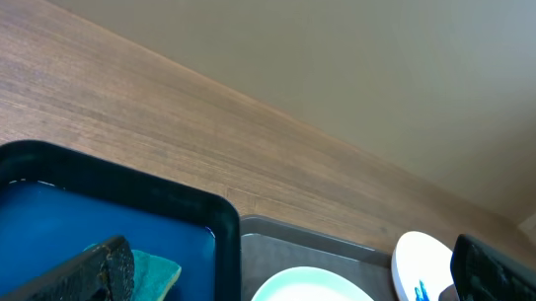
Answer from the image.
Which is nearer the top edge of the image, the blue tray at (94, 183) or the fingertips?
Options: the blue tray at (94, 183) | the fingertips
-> the blue tray at (94, 183)
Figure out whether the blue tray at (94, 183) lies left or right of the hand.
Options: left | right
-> left
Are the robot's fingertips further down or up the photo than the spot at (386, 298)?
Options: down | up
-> up
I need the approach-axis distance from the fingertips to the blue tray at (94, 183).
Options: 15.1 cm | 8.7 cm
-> 15.1 cm
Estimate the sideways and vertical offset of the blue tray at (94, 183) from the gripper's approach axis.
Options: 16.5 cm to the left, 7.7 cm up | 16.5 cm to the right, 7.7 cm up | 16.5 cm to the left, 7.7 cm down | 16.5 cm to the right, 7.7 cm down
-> 16.5 cm to the left, 7.7 cm down
